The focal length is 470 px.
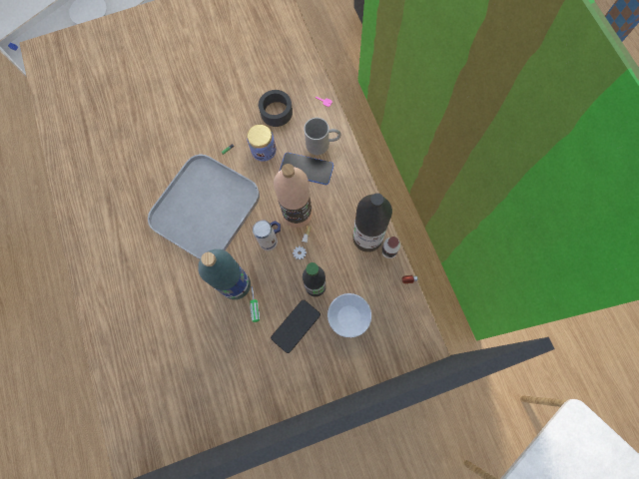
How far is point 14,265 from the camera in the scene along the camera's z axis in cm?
232.0

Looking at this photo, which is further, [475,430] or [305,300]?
[475,430]

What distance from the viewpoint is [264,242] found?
4.216 feet

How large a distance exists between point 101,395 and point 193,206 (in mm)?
585

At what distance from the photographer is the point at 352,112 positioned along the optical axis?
8.243 feet

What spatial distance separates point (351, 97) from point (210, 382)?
178.7cm

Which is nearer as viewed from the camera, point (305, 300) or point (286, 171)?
point (286, 171)

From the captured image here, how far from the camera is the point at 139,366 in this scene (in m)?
1.29

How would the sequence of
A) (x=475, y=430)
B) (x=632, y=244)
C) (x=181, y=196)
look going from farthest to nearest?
(x=475, y=430) → (x=181, y=196) → (x=632, y=244)

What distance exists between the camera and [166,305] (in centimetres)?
133.2

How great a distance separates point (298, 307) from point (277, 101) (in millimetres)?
673

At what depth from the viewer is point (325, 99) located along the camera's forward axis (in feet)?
4.94

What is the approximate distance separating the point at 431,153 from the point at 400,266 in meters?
0.72

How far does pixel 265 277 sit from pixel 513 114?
80.9 centimetres

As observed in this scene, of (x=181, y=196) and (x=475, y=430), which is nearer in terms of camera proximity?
(x=181, y=196)

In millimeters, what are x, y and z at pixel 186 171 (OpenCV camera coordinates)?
(-414, -212, 1447)

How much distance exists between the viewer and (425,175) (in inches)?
80.26

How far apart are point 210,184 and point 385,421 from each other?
132.6 cm

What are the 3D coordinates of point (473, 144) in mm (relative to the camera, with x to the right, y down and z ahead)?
(497, -307, 1502)

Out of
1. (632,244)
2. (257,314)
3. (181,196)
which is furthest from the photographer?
(181,196)

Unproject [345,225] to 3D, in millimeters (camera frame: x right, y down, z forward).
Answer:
(79, -43, 1386)

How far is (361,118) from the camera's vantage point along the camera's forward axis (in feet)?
8.20

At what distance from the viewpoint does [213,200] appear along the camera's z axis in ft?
4.65
